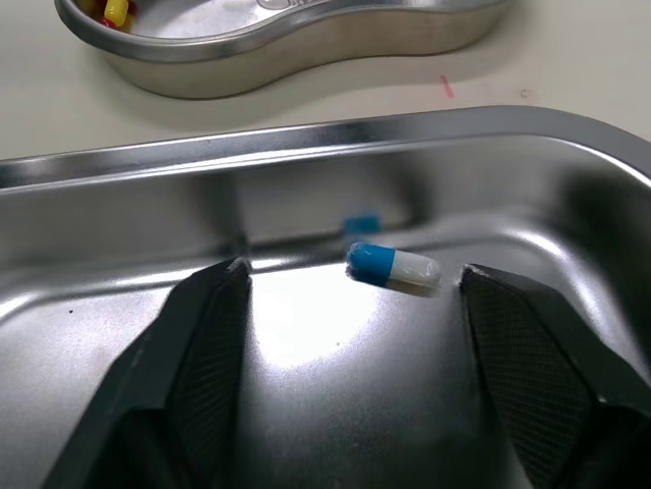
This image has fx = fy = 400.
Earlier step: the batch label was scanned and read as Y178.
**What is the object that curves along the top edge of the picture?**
a curved metal dish

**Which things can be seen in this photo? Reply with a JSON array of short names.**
["blue-white capsule", "red-yellow capsule", "rectangular metal tray", "curved metal dish", "black gripper fingers", "pale tabletop"]

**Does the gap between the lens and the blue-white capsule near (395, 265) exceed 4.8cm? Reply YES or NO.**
YES.

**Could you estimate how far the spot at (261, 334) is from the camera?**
Approx. 9.6cm.

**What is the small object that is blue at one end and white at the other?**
a capsule

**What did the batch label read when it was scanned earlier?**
The batch label read Y178.

